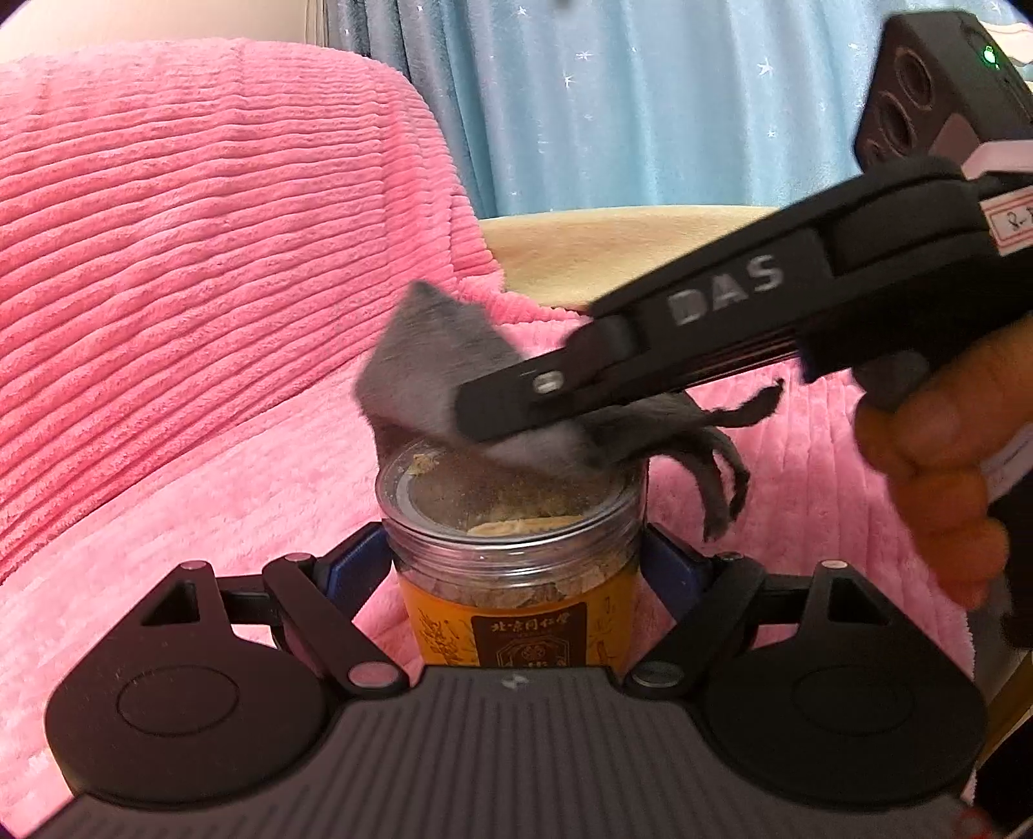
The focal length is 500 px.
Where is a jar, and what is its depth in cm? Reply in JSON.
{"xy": [518, 569], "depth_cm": 11.4}
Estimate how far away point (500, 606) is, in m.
0.117
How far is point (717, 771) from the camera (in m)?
0.043
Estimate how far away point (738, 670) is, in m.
0.060
